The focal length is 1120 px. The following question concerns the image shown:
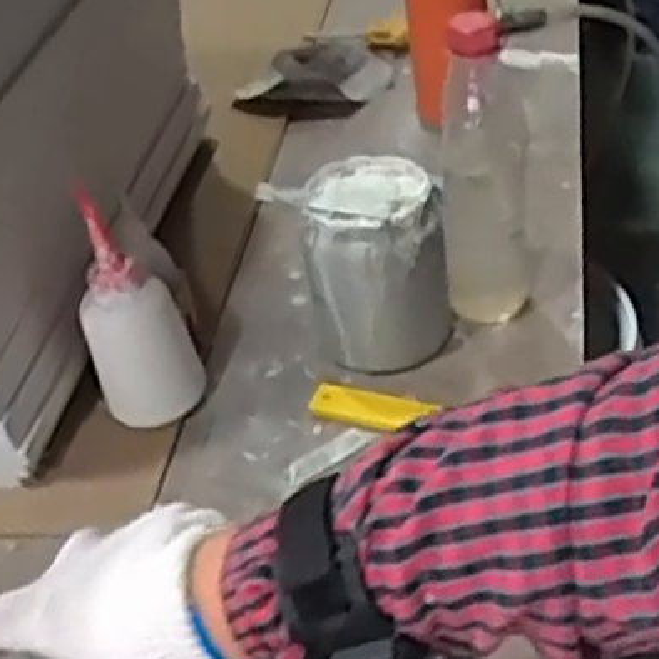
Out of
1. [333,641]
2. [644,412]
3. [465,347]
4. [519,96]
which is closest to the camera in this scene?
[644,412]

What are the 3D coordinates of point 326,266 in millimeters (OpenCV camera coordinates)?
(-1, -38, 679)

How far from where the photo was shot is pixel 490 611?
38.7 centimetres

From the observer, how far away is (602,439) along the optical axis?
362mm

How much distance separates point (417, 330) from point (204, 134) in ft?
1.082

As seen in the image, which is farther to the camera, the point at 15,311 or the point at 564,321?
the point at 564,321

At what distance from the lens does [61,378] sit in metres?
0.721

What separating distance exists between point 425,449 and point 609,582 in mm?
82

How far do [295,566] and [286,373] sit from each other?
34.6cm

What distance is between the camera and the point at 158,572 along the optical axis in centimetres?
44.1

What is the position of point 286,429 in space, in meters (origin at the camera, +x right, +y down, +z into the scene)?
(-0.026, 0.062, 0.704)

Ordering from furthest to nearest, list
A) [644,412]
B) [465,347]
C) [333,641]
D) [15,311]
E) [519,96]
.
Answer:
[519,96], [465,347], [15,311], [333,641], [644,412]

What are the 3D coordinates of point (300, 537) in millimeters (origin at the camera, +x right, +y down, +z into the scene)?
(-10, 76, 412)

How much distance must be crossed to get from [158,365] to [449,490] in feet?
1.131

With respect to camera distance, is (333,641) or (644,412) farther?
(333,641)

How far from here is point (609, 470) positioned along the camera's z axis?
358mm

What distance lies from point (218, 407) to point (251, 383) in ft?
0.089

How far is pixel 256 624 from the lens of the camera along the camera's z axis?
0.409 metres

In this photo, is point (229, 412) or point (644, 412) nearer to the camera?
point (644, 412)

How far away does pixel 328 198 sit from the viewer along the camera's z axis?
689 millimetres

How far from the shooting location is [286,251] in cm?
81.6

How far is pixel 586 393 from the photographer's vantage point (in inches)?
14.84
